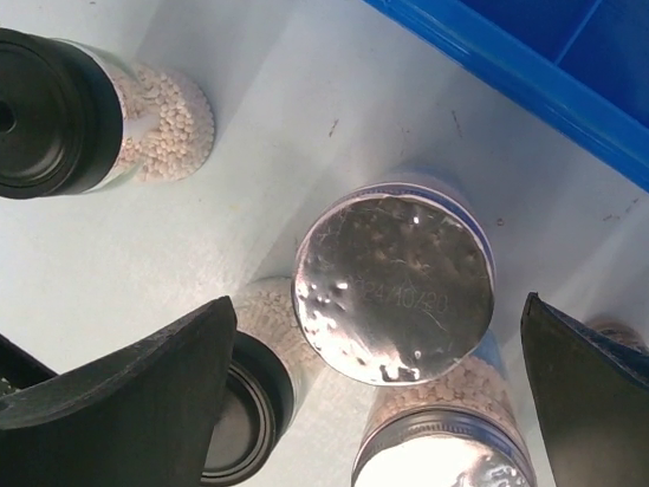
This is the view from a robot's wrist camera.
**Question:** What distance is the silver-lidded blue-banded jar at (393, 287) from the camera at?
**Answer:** 139 millimetres

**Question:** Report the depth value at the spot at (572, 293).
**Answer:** 269 millimetres

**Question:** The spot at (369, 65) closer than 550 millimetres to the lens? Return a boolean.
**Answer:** true

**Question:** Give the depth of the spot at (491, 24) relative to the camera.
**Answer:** 178 millimetres

